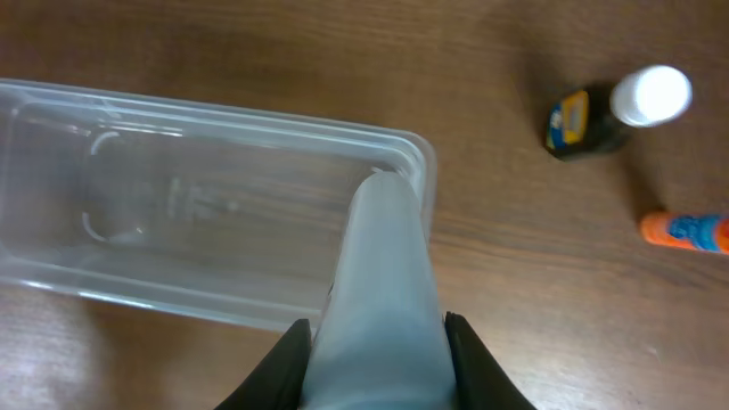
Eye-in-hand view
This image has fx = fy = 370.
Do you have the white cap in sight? Yes
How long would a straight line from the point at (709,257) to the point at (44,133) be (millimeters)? 565
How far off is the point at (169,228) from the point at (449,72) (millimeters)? 287
